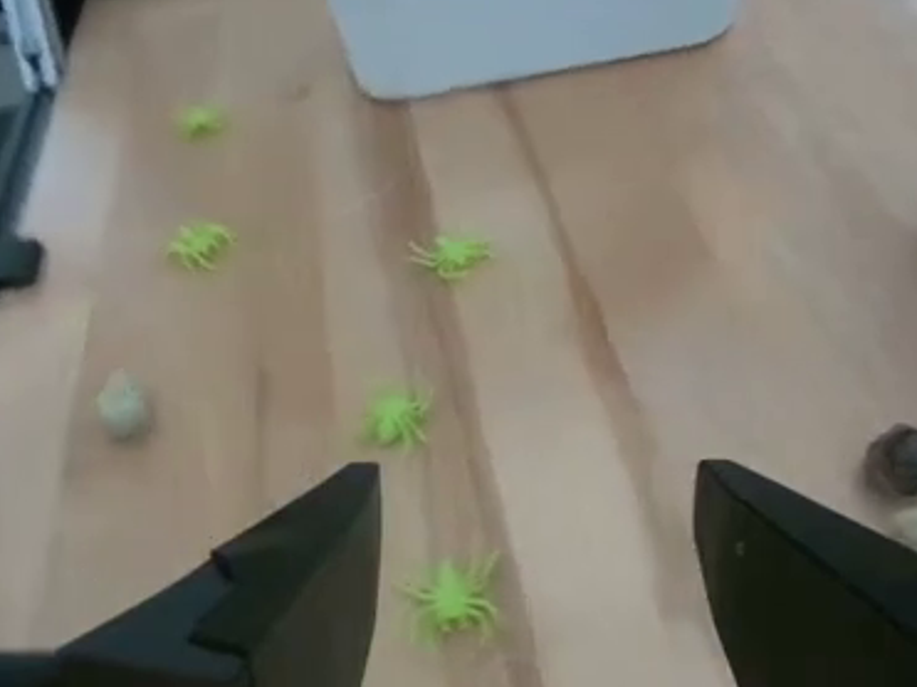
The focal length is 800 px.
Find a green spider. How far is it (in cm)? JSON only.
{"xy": [453, 601], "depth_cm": 21.5}
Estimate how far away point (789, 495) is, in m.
0.092
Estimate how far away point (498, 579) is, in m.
0.219
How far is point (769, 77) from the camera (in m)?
0.346
